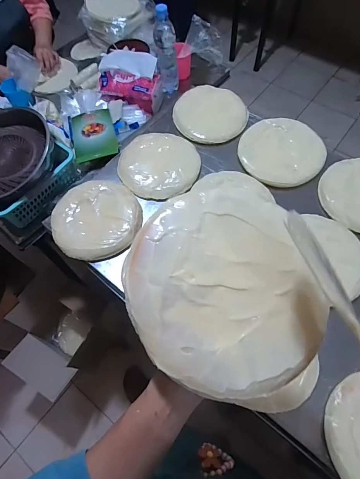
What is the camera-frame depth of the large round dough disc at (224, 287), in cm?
28.0
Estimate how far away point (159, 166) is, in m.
0.737
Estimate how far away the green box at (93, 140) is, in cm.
83.9
